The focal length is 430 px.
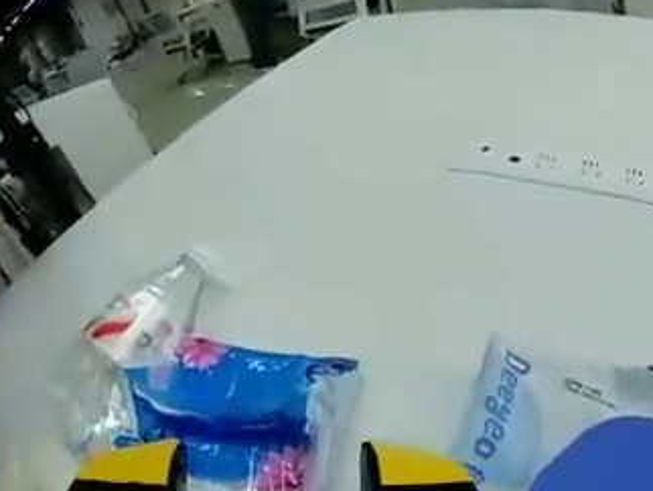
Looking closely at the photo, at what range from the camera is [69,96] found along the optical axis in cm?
172.0

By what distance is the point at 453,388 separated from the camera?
0.221m

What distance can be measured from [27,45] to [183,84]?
237.5 centimetres

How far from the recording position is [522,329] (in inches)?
9.24

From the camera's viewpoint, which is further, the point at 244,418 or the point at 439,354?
the point at 439,354

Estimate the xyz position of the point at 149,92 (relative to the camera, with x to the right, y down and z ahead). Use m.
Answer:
(-1.982, -1.779, 4.385)

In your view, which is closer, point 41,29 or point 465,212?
point 465,212

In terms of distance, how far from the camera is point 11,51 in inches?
156.42

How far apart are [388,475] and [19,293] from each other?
1.744 feet

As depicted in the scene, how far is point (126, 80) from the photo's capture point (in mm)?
4444

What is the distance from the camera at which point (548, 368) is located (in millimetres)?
192

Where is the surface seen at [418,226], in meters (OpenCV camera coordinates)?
(0.072, -0.015, 0.329)

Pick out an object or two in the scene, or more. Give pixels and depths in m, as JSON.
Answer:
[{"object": "flush socket strip", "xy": [601, 181], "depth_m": 0.304}]

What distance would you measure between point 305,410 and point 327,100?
1.582 feet

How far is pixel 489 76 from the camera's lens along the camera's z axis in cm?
50.7

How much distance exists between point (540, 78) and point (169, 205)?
0.489 metres

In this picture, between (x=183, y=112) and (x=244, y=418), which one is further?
(x=183, y=112)

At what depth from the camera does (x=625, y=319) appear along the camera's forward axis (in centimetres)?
21.2
